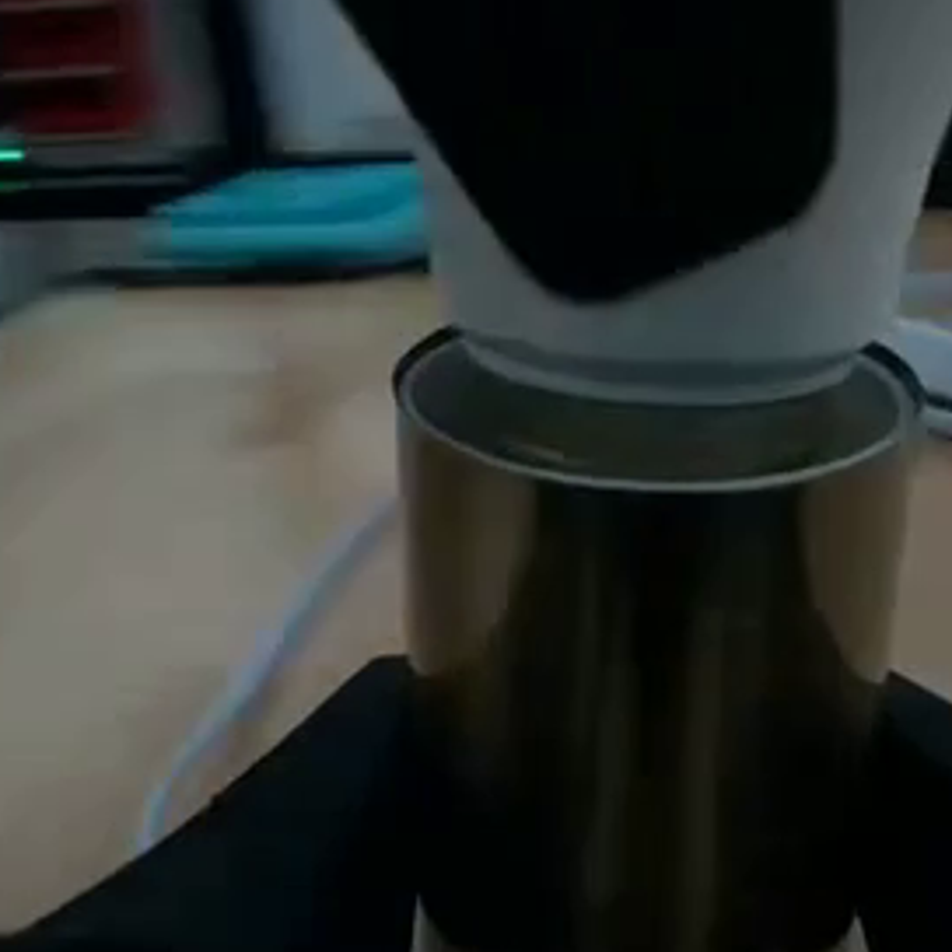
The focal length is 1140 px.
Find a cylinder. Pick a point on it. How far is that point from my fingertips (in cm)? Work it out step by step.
Where the fingertips would meet: pixel (626, 712), depth ≈ 10.9 cm
Cylinder: pixel (652, 544), depth ≈ 7.2 cm
Forward = object depth - fingertip depth = 7.2 - 10.9 = -3.7 cm
Right of the fingertips ≈ -0.2 cm
Down from the fingertips ≈ -1.7 cm
Total distance = √(forward² + right² + down²) = √((-3.7)² + (-0.2)² + (-1.7)²) = 4.1 cm
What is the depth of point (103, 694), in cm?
20.5
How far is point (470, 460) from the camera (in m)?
0.07
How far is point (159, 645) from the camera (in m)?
0.22
